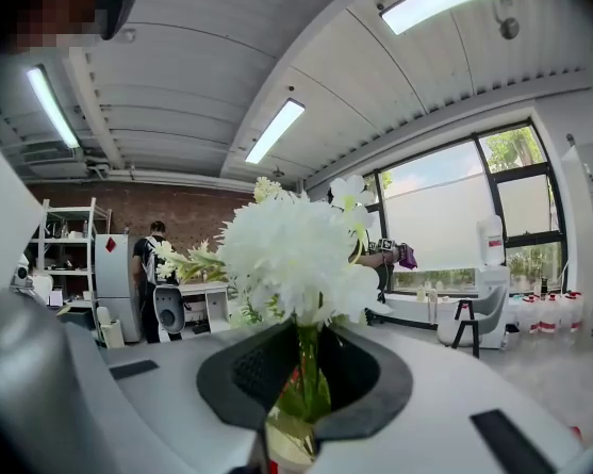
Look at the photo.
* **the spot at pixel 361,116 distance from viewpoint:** 177.4 cm
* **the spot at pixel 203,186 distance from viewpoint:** 281.5 cm
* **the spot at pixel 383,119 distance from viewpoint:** 177.9 cm
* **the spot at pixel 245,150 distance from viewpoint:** 251.2 cm
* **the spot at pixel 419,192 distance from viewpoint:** 207.1 cm
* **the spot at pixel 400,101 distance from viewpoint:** 141.1 cm
